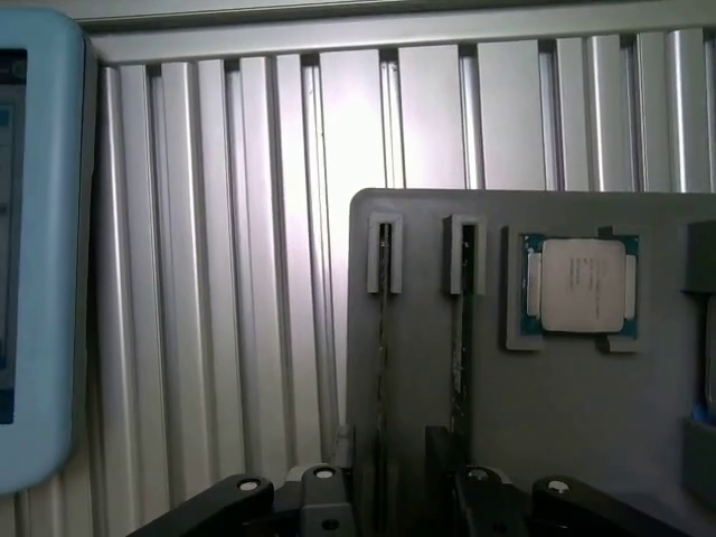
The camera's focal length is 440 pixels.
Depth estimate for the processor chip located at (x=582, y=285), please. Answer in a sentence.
I'd estimate 0.197 meters.
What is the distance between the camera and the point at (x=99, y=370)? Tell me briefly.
Close to 0.231 meters.
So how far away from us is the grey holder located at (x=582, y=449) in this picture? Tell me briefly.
About 0.210 meters from the camera.
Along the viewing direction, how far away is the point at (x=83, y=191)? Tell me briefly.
Estimated at 0.201 meters.
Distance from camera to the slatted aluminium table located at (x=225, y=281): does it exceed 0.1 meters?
yes
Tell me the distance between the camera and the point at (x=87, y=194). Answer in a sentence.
The depth is 0.206 meters.
